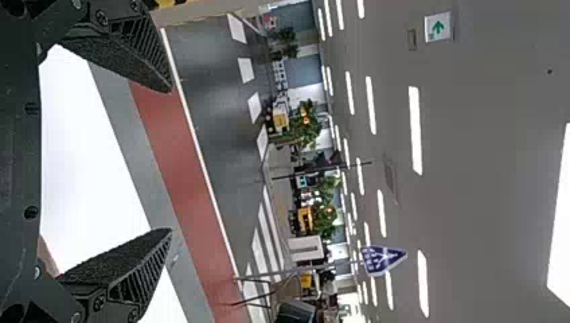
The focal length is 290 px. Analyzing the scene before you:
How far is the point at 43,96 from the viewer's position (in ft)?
1.280

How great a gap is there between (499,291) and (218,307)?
107.11 inches

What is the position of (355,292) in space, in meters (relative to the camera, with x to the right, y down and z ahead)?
(2.214, 4.166, 9.116)

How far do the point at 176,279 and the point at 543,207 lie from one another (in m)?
2.706

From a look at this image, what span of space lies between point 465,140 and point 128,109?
302.1 cm

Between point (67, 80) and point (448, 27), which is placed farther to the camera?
point (448, 27)

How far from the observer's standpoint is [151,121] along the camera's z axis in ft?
7.313

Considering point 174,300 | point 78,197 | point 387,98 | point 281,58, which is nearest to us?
point 78,197

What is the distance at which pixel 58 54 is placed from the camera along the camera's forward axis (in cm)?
42.7

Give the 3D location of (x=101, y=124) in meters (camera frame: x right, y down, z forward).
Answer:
(-0.313, -0.061, 0.492)

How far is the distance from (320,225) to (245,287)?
6006 mm

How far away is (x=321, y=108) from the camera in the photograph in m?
10.840

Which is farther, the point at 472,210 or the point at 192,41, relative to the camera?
the point at 192,41

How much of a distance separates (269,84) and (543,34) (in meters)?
9.661

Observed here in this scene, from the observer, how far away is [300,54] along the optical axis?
36.009ft

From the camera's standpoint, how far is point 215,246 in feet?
10.201

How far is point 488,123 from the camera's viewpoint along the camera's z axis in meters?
2.481

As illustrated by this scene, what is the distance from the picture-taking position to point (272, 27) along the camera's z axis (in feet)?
35.855

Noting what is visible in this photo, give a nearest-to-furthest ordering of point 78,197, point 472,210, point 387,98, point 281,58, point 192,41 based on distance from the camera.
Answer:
point 78,197, point 472,210, point 192,41, point 387,98, point 281,58

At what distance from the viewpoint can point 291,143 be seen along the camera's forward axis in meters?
9.164

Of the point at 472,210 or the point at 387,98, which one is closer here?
the point at 472,210

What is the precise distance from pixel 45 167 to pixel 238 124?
4956mm

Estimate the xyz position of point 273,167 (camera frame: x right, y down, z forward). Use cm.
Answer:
(-29.6, 18.6, 745.9)
